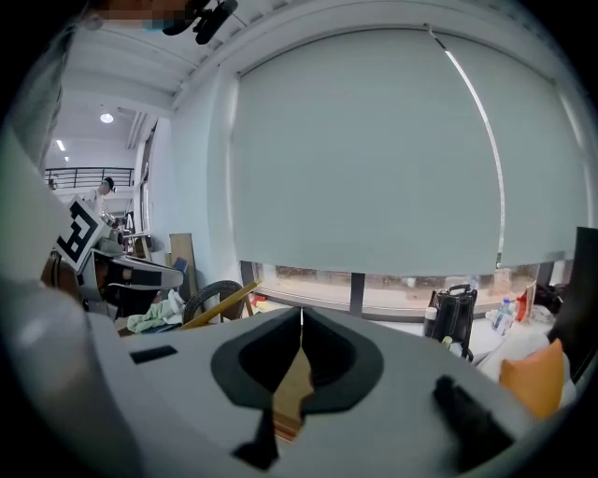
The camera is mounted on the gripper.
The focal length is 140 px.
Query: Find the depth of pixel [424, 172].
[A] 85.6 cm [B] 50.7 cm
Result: [B]
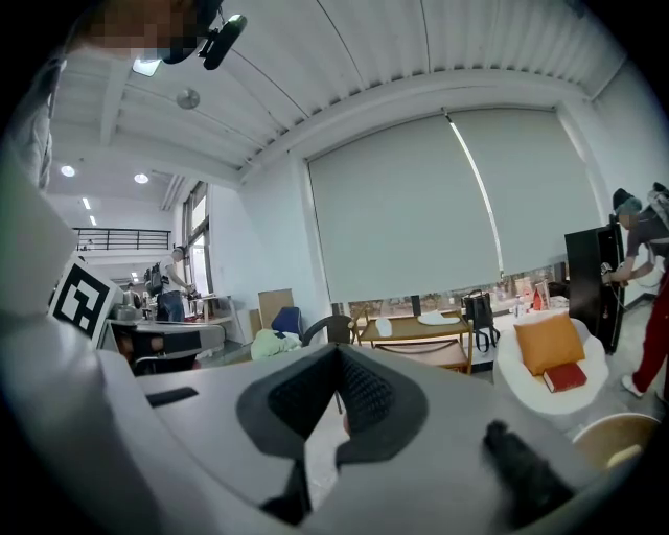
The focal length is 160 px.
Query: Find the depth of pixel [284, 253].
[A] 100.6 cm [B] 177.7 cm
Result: [B]
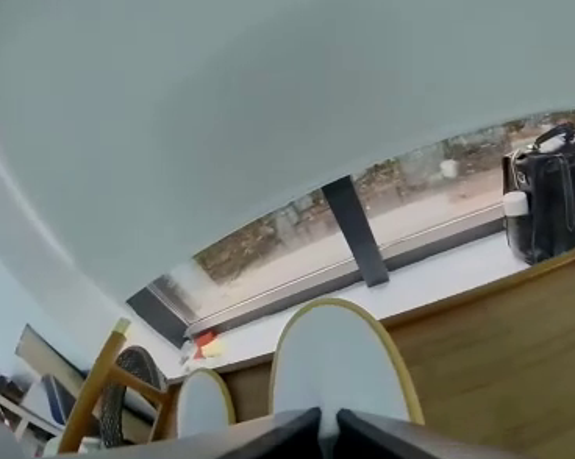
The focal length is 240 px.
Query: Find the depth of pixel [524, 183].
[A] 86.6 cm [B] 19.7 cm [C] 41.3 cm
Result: [C]
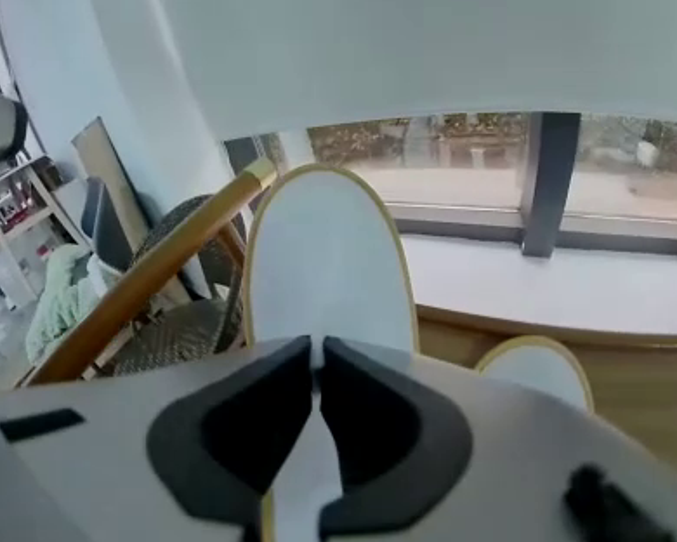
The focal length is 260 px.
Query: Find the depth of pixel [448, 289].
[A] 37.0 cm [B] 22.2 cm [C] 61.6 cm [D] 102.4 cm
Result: [C]
